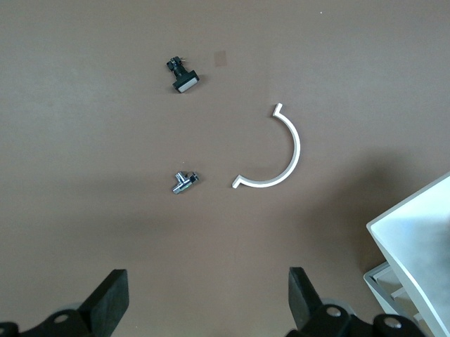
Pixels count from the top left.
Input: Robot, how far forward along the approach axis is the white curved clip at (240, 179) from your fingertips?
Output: 40.9cm
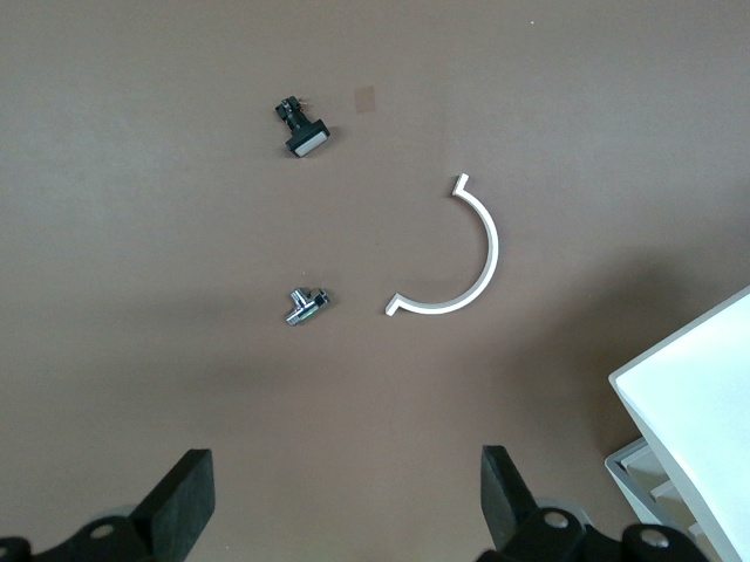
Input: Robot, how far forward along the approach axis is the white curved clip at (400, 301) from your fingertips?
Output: 40.9cm
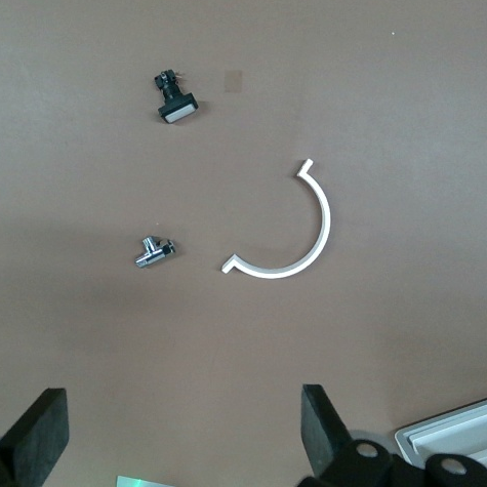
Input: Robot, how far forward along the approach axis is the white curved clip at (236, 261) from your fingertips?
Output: 40.5cm
